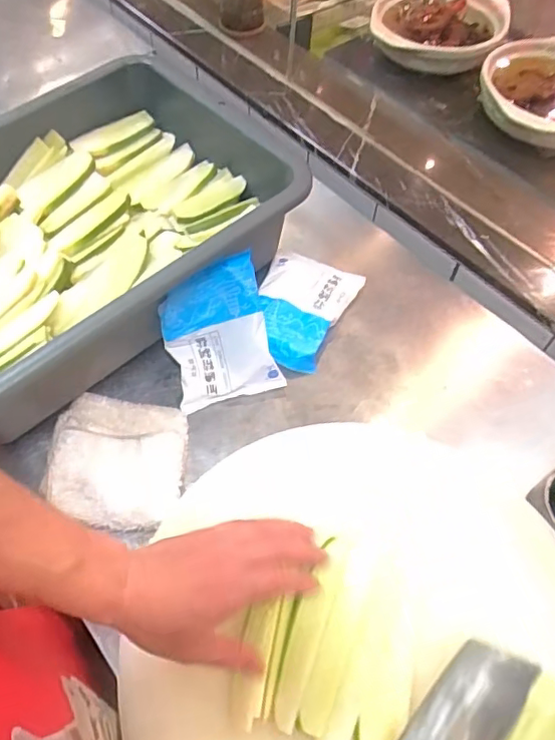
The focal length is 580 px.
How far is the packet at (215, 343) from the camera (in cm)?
67.7
